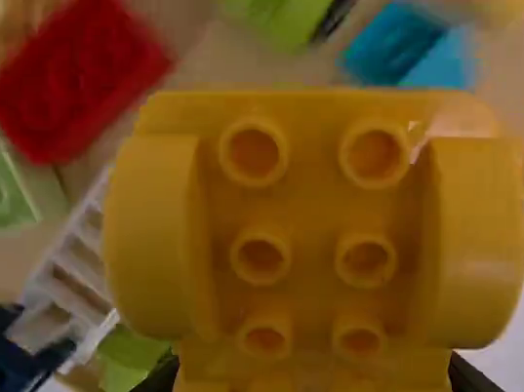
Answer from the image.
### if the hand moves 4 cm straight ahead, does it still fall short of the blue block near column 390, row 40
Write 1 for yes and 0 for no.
1

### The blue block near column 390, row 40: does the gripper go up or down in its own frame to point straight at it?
up

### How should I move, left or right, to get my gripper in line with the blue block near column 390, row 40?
right

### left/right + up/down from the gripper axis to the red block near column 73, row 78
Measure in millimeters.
left by 88 mm, then up by 63 mm

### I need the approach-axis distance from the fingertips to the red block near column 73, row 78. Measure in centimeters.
8.0 cm

